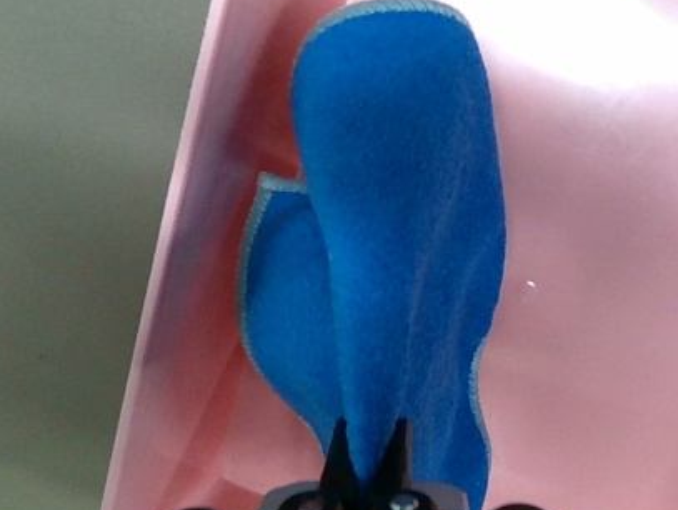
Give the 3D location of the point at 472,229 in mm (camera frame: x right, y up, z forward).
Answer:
(44, 9, 210)

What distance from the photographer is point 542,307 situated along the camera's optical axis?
280 millimetres

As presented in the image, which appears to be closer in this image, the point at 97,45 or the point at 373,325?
the point at 373,325

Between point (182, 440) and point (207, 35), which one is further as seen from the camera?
point (182, 440)

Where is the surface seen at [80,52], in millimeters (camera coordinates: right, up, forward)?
(-112, 89, 292)

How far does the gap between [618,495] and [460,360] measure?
5.87 inches

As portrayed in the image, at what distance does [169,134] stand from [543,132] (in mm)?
164

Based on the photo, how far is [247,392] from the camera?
1.056 ft

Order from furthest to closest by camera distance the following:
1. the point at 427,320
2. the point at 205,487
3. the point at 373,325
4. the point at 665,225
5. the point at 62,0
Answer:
the point at 205,487 → the point at 62,0 → the point at 665,225 → the point at 427,320 → the point at 373,325

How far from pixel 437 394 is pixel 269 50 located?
12.4 cm

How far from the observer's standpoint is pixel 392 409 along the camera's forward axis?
145mm

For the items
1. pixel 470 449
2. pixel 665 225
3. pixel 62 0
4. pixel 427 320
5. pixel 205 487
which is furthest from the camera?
pixel 205 487

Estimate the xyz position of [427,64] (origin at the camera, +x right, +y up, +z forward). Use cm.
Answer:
(2.5, 5.4, 17.9)

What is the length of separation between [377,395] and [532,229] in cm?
15.2

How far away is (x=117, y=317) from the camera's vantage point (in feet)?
1.085

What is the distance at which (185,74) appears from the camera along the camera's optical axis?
0.933ft

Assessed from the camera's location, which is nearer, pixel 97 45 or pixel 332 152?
pixel 332 152

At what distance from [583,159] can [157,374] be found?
183mm

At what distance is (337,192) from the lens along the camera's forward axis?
6.43 inches

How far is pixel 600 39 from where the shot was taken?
9.44 inches

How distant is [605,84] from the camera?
245 mm

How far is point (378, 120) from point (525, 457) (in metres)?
0.205

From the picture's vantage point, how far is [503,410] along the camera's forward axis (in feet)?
0.981
